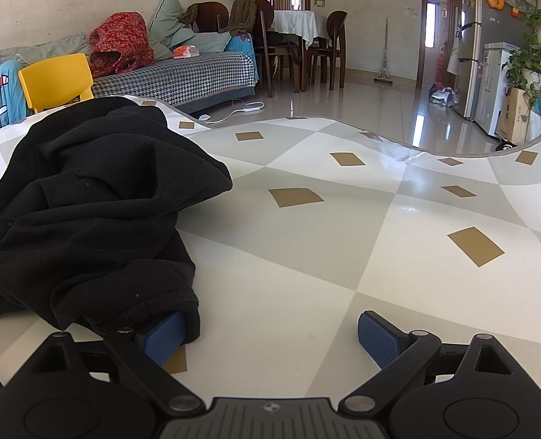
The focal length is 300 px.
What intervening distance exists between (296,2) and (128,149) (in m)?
4.945

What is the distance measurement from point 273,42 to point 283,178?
223.4 centimetres

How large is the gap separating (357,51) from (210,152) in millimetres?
4464

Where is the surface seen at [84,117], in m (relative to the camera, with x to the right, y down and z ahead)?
(-0.158, -0.091, 0.210)

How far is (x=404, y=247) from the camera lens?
0.701 feet

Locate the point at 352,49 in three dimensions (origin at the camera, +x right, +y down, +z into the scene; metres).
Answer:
(1.219, -2.600, 3.892)

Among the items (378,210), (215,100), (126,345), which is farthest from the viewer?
(215,100)

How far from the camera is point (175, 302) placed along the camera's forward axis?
13.5 centimetres

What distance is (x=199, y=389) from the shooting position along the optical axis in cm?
12.5

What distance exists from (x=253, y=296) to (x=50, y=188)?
5.87 inches

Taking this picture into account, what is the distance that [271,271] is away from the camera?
0.197 metres

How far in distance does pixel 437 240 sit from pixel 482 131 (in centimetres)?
243.7

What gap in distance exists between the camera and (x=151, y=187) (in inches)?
6.68

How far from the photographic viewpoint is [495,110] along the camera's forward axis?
62.84 inches

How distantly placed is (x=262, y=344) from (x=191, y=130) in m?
0.740

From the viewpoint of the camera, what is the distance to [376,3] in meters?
3.387

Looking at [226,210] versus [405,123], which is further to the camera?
[405,123]

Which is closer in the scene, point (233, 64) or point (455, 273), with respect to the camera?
point (455, 273)

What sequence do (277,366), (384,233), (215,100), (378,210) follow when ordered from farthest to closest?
(215,100) → (378,210) → (384,233) → (277,366)

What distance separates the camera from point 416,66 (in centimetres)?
374.4

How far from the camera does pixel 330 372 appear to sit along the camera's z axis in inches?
5.23

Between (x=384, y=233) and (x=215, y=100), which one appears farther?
(x=215, y=100)

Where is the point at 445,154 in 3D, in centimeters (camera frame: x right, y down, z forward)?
(37.6, -14.7, 55.9)
